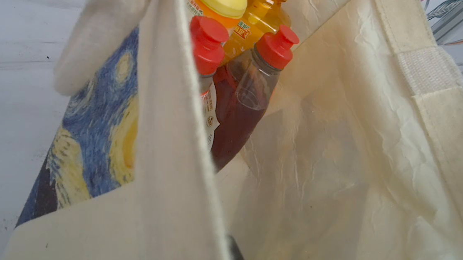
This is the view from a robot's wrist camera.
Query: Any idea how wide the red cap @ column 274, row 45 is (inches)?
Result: 1.2
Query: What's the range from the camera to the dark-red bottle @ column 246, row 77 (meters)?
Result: 0.231
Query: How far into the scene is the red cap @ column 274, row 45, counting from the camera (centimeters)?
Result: 21.7
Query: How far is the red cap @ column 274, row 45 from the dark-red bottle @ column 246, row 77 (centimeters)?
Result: 3.3
